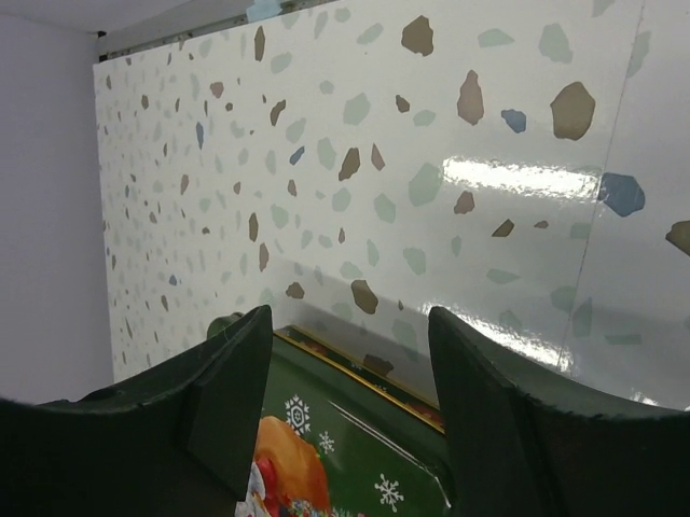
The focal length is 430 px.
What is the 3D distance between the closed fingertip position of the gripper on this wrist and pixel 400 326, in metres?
0.070

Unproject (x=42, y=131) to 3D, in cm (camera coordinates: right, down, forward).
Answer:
(-40.0, -17.1, 53.8)

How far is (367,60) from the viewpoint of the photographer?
0.206 meters

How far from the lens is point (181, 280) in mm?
401

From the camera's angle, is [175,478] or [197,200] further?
[197,200]

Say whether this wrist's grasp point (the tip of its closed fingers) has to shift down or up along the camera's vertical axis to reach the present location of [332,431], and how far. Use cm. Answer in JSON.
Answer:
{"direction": "down", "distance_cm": 5.0}

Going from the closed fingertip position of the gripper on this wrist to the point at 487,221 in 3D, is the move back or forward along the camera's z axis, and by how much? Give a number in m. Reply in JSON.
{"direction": "forward", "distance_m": 0.023}

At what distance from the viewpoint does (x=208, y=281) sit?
0.361 meters

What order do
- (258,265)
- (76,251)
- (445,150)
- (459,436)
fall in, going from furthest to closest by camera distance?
1. (76,251)
2. (258,265)
3. (445,150)
4. (459,436)

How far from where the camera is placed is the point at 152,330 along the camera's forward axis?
48.1cm

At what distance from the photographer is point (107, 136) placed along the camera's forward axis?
0.509 m

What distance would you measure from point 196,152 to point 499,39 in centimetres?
26.3

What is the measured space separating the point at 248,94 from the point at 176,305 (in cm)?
23.3

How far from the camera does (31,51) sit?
50.9cm

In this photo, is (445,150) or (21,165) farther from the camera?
(21,165)

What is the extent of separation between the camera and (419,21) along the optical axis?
182 millimetres

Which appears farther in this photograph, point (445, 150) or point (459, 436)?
point (445, 150)

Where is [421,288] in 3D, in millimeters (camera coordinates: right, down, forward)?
(32, 11, 201)

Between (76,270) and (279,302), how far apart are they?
478 mm

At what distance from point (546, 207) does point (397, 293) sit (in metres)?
0.083

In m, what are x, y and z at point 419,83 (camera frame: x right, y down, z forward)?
(0.029, -0.080, 0.187)

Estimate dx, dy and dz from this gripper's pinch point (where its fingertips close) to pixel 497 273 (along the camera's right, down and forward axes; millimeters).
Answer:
(60, -15, 23)

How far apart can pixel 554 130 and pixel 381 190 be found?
8.5 centimetres

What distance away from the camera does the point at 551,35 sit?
146mm

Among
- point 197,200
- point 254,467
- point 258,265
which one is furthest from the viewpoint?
point 197,200

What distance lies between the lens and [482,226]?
175mm

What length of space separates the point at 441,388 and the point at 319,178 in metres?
0.151
